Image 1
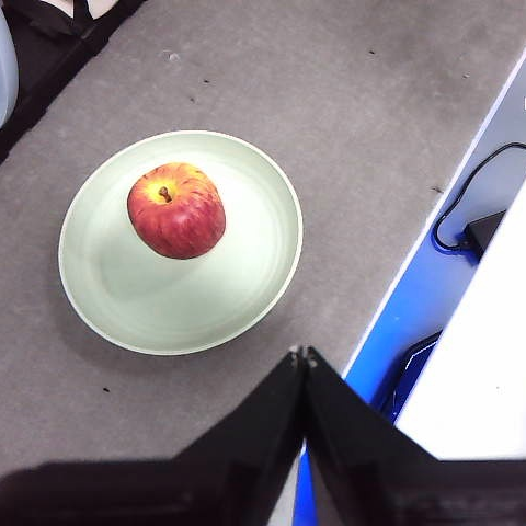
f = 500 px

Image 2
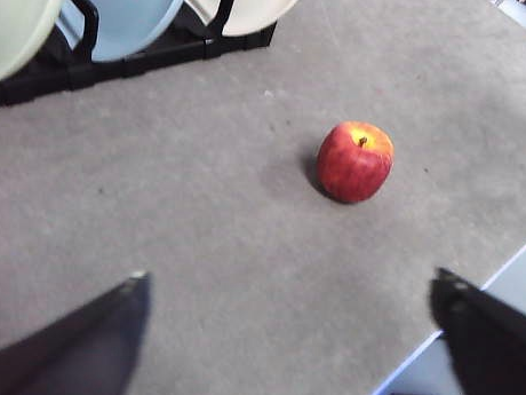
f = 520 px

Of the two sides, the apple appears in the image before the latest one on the left.
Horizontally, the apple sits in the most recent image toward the right.
